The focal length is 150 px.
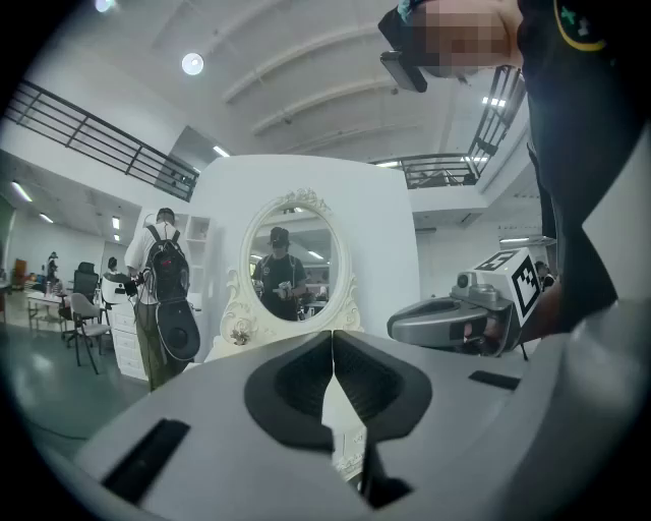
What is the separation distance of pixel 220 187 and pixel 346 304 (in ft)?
9.571

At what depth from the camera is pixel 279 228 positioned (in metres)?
0.803

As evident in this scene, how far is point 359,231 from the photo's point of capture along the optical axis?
3.763 ft

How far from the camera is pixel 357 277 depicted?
108.3 centimetres

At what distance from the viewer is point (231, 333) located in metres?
0.532

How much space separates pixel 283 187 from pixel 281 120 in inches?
158.19

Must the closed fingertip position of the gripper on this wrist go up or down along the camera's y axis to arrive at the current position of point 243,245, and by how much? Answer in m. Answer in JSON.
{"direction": "up", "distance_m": 0.107}

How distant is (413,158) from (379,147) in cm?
152.0

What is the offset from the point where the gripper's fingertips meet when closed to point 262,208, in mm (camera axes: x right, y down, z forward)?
(-311, -292, 571)

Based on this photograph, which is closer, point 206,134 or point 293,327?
point 293,327

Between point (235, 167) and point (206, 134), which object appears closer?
point (235, 167)

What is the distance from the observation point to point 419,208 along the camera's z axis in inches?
105.78

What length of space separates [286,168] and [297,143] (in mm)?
4001

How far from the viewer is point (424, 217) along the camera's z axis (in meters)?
2.897

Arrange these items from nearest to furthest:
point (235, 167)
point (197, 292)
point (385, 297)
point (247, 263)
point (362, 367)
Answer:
1. point (362, 367)
2. point (247, 263)
3. point (385, 297)
4. point (197, 292)
5. point (235, 167)

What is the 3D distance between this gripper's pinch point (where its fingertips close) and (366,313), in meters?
1.002

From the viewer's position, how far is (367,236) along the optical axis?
1.122 m

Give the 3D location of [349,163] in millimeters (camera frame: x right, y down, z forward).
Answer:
(224, -930, 1355)

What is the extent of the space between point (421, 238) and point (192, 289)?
4.473 metres

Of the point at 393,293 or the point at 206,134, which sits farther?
the point at 206,134

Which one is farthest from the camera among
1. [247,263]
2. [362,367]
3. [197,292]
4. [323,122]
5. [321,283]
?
[323,122]

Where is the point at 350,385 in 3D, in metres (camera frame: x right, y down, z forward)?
(0.016, 0.083, 0.082)

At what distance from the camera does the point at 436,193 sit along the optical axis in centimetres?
260.1

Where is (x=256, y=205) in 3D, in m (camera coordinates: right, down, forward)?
(-0.880, -0.671, 1.785)

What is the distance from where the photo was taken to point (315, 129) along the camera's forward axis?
404.5 centimetres

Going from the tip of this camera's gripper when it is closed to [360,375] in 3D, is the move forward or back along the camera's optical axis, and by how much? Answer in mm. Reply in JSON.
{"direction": "back", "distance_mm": 37}

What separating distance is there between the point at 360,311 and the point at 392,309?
219 mm
